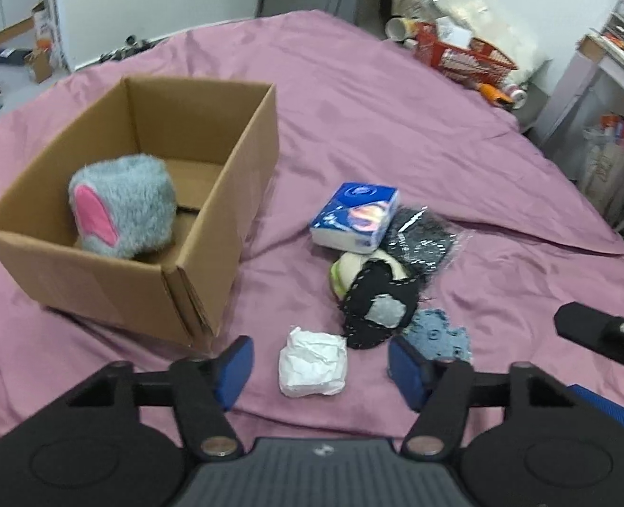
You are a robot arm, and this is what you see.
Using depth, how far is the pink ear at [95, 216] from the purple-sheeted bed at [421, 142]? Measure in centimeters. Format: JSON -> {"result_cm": 36.6}
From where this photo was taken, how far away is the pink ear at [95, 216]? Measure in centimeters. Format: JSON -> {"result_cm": 21.1}
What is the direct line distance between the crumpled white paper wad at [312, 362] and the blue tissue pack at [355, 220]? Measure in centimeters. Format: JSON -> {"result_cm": 10.9}
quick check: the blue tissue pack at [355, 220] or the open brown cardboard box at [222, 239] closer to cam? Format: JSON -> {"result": "open brown cardboard box"}
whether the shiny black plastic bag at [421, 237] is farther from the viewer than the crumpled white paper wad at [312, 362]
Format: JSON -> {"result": true}
